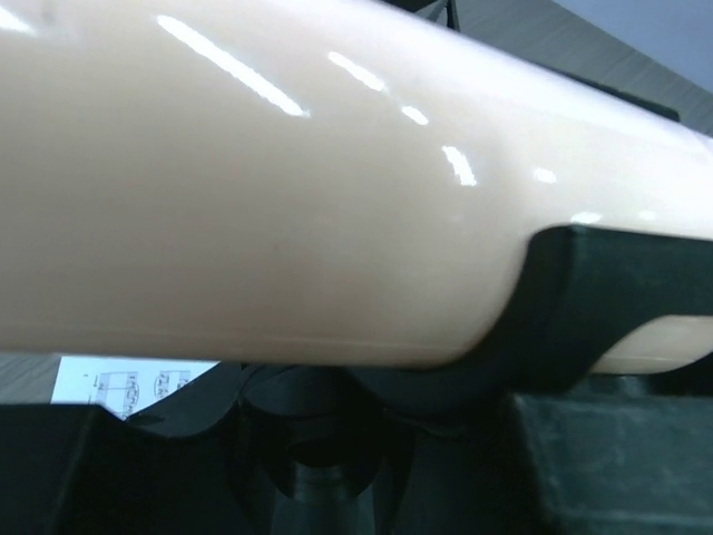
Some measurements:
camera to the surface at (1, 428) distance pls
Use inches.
1.2 inches
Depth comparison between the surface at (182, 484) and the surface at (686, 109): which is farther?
the surface at (686, 109)
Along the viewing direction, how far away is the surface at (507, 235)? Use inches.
2.2 inches
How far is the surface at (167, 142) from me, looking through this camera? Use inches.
1.7 inches
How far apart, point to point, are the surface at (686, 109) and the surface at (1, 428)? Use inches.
31.4 inches
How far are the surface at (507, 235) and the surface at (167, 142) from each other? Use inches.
1.5 inches
